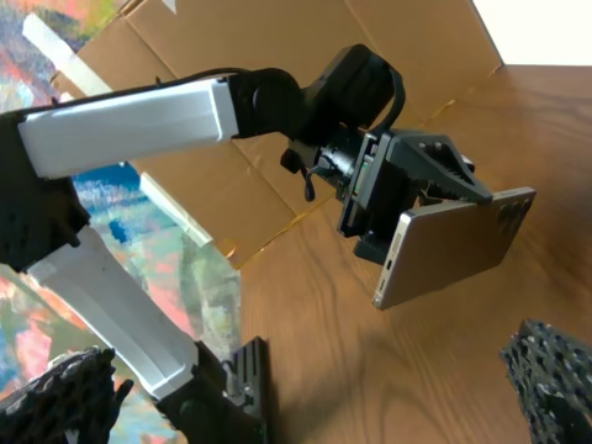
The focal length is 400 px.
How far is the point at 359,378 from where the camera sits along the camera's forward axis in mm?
504

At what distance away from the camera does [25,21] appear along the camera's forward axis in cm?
77.8

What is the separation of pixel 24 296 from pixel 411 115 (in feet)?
3.495

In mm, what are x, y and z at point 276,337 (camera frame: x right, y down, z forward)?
(-32, 198, 689)

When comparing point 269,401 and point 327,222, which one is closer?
point 269,401

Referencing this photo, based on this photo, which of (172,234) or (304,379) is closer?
(304,379)

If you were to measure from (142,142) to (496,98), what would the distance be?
2.428ft

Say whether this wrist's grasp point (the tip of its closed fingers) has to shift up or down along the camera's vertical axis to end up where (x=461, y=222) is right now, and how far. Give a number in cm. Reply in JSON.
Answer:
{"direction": "up", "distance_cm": 3.4}

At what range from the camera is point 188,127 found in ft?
1.149

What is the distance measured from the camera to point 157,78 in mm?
841

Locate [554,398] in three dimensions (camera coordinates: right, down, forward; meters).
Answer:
(0.052, 0.036, 0.080)

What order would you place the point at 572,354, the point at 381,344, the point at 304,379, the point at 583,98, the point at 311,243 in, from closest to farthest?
the point at 572,354 → the point at 381,344 → the point at 304,379 → the point at 583,98 → the point at 311,243

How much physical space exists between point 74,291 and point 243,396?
0.307m

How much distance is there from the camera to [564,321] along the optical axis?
0.387 meters

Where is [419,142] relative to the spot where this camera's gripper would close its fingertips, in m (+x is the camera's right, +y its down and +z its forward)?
(0.096, -0.096, 0.213)

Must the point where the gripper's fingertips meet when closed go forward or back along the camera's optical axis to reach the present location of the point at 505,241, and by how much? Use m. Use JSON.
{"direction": "forward", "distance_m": 0.235}

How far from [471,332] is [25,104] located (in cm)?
93.4

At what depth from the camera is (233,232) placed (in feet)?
3.317

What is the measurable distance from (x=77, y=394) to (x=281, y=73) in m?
0.318

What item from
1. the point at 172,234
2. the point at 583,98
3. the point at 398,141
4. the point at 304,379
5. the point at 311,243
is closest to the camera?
the point at 398,141

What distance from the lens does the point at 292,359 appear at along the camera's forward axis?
2.027 feet

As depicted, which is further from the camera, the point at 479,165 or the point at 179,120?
the point at 479,165

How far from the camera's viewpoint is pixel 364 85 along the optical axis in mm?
381

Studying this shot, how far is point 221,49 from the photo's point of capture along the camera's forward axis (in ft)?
2.748

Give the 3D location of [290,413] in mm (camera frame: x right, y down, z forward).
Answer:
(-7, 256, 533)

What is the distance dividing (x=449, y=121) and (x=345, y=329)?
542mm

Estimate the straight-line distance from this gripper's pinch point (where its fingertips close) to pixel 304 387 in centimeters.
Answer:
50.1
